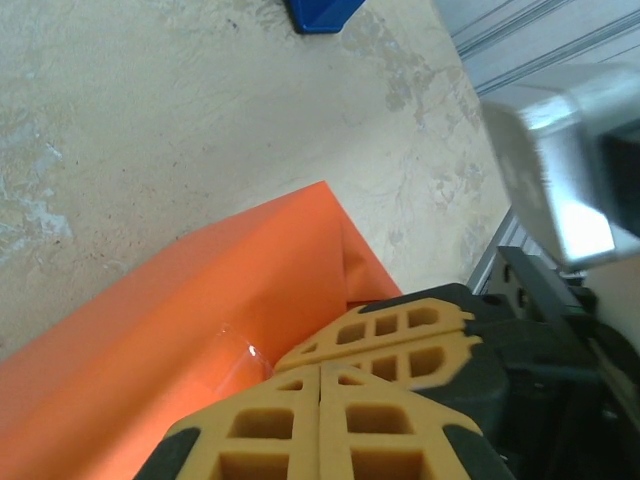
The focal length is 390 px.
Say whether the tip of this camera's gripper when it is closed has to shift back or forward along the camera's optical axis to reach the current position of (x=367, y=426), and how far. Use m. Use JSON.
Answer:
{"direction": "back", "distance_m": 0.020}

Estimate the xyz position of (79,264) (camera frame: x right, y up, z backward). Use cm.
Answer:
(-14.1, -1.6, -23.1)

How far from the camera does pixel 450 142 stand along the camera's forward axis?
1.715 ft

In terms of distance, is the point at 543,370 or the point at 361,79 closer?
the point at 543,370

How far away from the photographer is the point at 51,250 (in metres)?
0.223

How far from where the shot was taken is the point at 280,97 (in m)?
0.349

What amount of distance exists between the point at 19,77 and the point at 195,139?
0.353ft

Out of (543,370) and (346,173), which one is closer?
(543,370)

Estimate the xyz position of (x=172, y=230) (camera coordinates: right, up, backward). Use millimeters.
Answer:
(-99, 5, -269)

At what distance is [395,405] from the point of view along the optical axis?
0.071m

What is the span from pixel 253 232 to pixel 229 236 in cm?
2.0

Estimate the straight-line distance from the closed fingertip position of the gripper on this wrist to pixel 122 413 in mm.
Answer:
50

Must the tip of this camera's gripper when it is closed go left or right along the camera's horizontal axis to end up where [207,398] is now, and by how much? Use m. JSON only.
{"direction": "left", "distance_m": 0.031}

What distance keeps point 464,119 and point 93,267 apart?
0.510 metres

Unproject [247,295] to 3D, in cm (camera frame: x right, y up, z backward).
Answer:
(-2.2, -1.9, -12.7)

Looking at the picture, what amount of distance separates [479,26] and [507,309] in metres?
0.634

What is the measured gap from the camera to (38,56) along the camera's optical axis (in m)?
0.234

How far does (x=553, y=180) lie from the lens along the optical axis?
0.082 meters

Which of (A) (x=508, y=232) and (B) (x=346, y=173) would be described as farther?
(A) (x=508, y=232)

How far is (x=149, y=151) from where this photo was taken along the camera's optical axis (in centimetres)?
26.7

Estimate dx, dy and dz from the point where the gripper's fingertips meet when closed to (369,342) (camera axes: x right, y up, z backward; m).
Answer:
(0.016, 0.002, -0.026)

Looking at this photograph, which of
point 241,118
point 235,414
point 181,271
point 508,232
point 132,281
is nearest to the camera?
point 235,414

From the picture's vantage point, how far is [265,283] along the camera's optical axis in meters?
0.131

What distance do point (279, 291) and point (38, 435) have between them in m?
0.073

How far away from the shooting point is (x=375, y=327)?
0.419 ft

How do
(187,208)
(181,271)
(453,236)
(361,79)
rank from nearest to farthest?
(181,271) < (187,208) < (361,79) < (453,236)

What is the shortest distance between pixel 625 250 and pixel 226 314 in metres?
0.103
